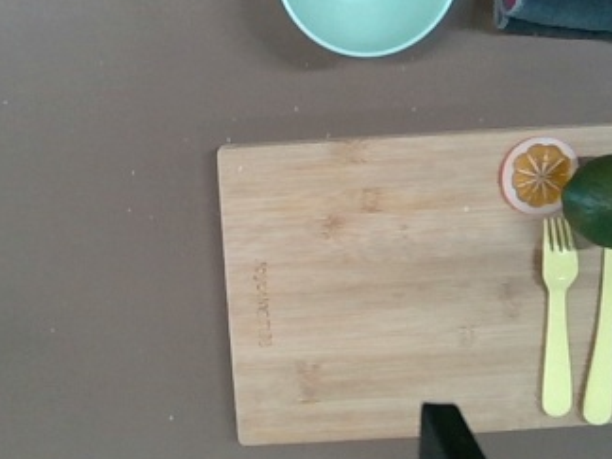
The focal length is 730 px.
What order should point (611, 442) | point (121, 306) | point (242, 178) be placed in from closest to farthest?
point (242, 178) → point (121, 306) → point (611, 442)

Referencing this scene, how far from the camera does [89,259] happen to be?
0.557 meters

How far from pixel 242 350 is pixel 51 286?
15.5 centimetres

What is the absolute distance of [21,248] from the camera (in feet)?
1.808

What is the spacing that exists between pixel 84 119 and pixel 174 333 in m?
0.180

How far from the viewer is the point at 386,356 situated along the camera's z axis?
577mm

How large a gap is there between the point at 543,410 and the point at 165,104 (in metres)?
0.375

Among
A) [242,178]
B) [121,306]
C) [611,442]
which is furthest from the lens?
[611,442]

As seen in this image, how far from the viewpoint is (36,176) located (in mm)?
536

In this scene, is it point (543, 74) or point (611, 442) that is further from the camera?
point (611, 442)

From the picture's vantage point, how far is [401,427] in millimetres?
595

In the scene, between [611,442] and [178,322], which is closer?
[178,322]

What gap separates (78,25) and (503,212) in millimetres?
339

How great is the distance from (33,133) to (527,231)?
0.374 metres

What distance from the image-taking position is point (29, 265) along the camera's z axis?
21.87 inches

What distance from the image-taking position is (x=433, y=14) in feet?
1.545

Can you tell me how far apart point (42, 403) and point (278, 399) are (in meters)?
0.189

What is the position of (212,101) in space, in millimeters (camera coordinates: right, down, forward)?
(-69, -94, 528)

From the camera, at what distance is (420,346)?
57.6cm

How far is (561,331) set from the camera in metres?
0.575

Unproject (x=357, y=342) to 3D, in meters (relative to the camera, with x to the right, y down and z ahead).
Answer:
(0.039, 0.085, 0.572)

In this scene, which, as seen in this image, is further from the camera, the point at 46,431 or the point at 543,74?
the point at 46,431

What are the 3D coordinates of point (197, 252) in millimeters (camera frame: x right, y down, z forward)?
(-83, 17, 560)
